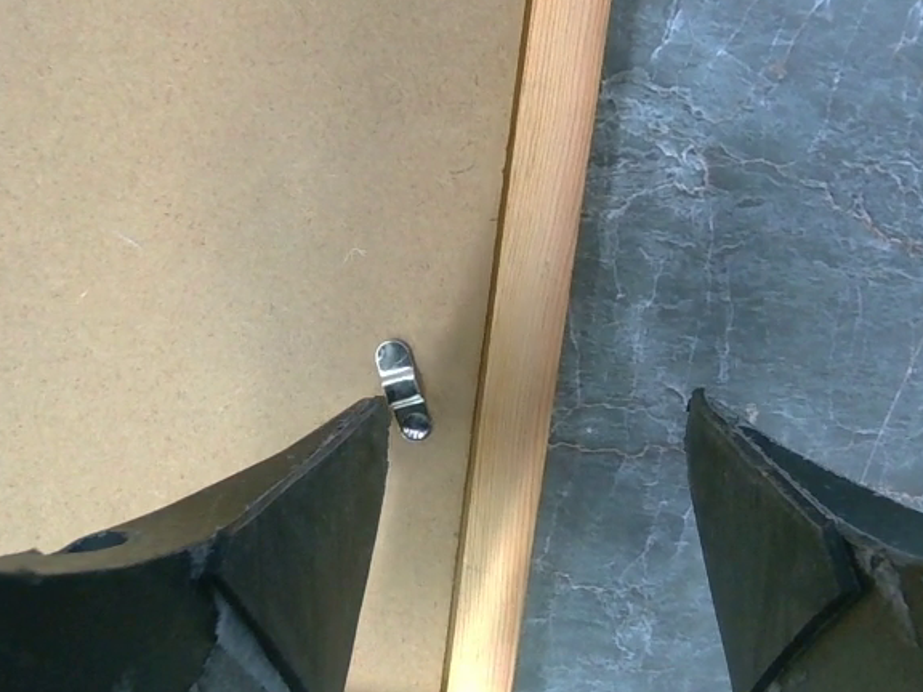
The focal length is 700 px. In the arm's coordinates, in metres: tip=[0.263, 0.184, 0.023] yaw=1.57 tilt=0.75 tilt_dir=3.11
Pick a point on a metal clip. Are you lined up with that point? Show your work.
Metal clip: pixel (398, 372)
Where the gripper would land if lowered straight down: (535, 408)
Offset right in the image ≈ -0.031 m
Offset up in the image ≈ 0.007 m
Image right, in the arm's axes = (cos(yaw), sin(yaw)) = (cos(1.57), sin(1.57)) = (0.001, 1.000)
Image up, in the arm's axes = (-sin(yaw), cos(yaw)) = (-1.000, 0.001)
Move = offset right * image right + offset up * image up = -0.031 * (0.001, 1.000) + 0.007 * (-1.000, 0.001) = (-0.007, -0.031) m
Target = tip + move = (0.263, 0.184) + (-0.007, -0.031) = (0.256, 0.153) m
Length of the move = sqrt((-0.007)^2 + (-0.031)^2) = 0.032 m
Lined up (within 0.02 m)? 0.032 >= 0.02, so no
